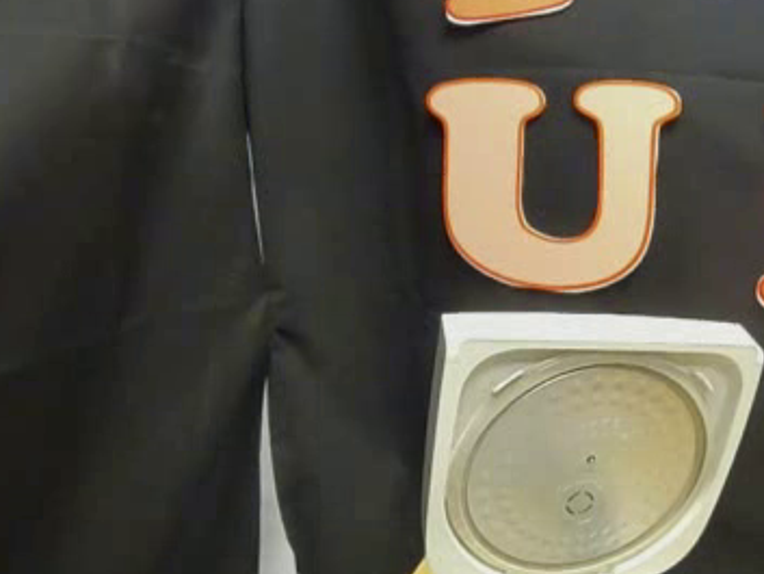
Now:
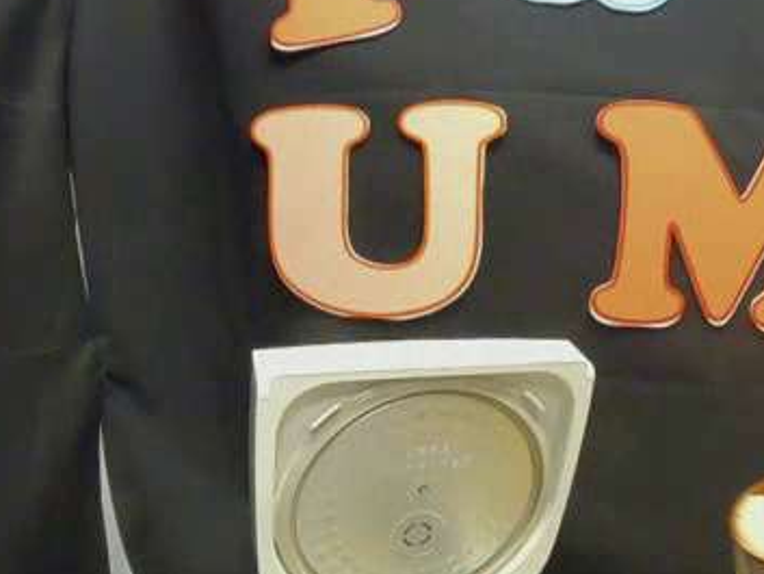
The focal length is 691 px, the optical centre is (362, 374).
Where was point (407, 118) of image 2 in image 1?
[583, 95]
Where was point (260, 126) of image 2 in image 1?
[437, 97]
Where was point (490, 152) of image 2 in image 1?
[664, 133]
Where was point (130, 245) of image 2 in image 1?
[308, 209]
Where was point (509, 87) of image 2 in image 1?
[682, 70]
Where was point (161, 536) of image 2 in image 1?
[315, 491]
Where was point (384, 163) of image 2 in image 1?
[558, 139]
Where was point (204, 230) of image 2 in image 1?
[378, 195]
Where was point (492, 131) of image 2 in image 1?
[666, 112]
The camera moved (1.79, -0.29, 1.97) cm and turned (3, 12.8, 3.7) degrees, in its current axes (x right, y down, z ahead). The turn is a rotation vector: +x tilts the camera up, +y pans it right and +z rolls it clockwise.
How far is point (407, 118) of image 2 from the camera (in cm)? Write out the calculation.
In image 1: (583, 95)
Lens distortion: too large to triangulate
Depth ≈ 79.2 cm
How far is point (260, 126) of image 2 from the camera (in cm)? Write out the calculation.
In image 1: (437, 97)
Lens distortion: too large to triangulate
Depth ≈ 83.9 cm
